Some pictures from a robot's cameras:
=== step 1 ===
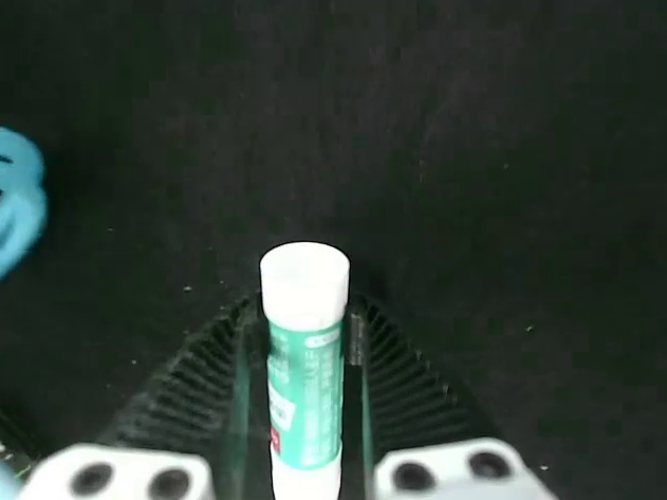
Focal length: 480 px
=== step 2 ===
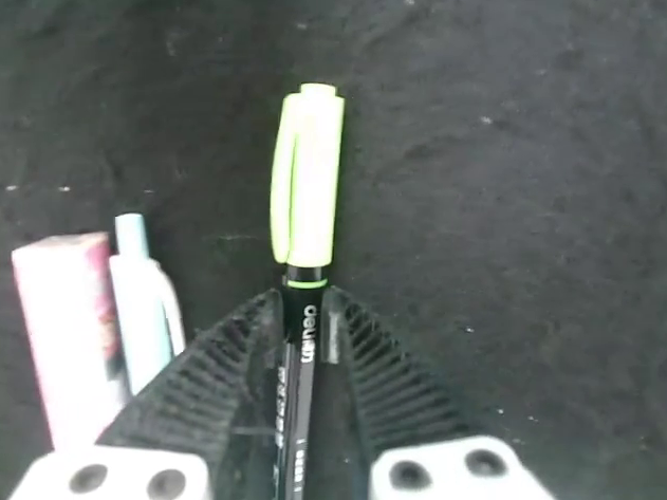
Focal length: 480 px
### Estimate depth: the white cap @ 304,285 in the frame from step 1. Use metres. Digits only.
0.112

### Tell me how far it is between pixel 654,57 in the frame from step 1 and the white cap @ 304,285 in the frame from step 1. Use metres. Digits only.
0.098

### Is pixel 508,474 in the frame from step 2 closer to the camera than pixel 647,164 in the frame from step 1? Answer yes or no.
yes

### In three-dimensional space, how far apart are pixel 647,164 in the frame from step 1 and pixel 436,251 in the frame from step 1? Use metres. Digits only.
0.056

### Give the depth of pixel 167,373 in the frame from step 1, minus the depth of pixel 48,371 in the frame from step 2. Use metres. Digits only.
-0.022

